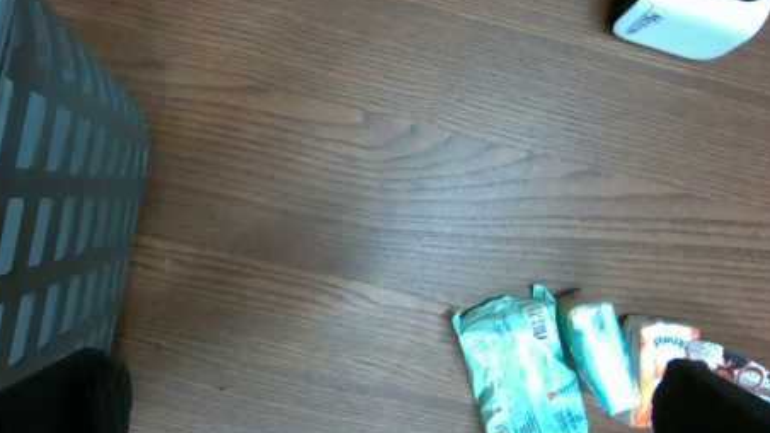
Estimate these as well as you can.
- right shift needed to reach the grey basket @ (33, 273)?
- no
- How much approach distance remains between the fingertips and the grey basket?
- The forward offset of the grey basket from the gripper's fingertips along the tool axis is 9.8 cm.
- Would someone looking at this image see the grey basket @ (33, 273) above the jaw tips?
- Yes.
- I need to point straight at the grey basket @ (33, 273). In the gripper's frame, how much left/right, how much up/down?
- To center the grey basket @ (33, 273) on the tool axis, the gripper moves 13.1 cm left and 4.6 cm down.
